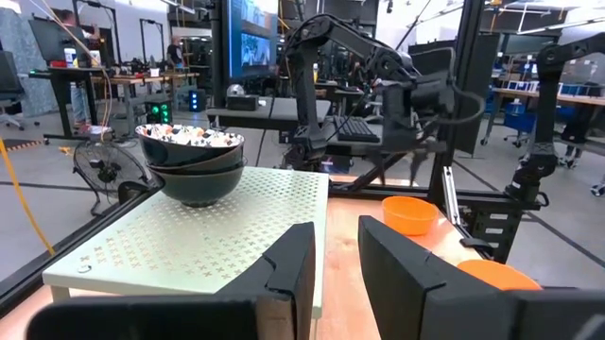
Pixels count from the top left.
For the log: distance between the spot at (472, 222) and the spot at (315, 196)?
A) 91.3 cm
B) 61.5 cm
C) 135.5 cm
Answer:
B)
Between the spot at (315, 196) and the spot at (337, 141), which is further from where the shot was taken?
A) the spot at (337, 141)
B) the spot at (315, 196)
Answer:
A)
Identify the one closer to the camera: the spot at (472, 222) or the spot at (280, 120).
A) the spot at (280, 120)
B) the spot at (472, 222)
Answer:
B)
